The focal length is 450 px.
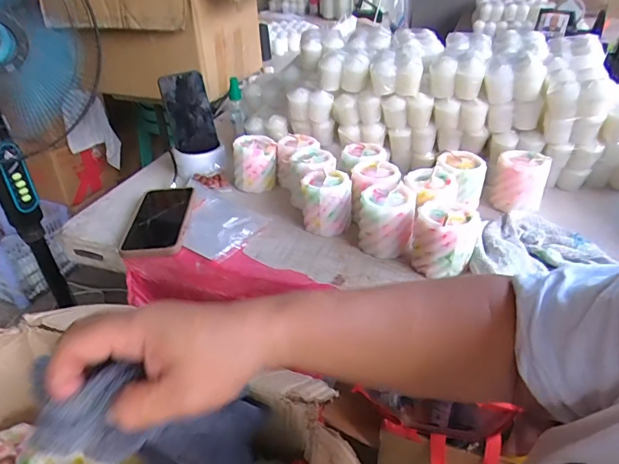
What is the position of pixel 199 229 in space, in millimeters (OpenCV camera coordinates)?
(-153, -4, 629)

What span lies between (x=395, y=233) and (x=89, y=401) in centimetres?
39.4

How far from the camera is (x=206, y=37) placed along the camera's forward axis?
3.426 feet

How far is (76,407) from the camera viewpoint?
23.9cm

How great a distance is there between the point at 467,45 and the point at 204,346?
0.676 metres

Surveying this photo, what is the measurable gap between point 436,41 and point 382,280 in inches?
16.99

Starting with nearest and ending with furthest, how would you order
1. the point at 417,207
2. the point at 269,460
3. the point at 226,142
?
the point at 269,460
the point at 417,207
the point at 226,142

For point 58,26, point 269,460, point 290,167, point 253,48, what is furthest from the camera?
point 253,48

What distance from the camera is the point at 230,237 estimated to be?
0.605m

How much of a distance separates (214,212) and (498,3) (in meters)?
1.492

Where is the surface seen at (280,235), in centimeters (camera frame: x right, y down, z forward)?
(-3.9, 0.5, 61.8)

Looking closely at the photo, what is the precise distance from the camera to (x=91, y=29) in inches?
35.36

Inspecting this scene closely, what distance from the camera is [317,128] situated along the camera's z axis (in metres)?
0.746

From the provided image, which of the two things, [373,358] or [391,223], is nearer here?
[373,358]

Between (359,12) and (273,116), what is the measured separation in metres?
1.291

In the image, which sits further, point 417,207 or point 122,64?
point 122,64

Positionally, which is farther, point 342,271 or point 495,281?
point 342,271

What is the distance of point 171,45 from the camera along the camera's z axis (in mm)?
1035

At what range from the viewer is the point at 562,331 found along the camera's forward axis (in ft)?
0.882

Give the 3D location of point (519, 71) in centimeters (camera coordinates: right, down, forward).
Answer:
(28.7, -22.0, 61.5)

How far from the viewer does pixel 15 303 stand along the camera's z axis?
1.618m

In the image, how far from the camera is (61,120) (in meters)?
1.567

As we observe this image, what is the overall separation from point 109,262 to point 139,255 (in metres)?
0.078
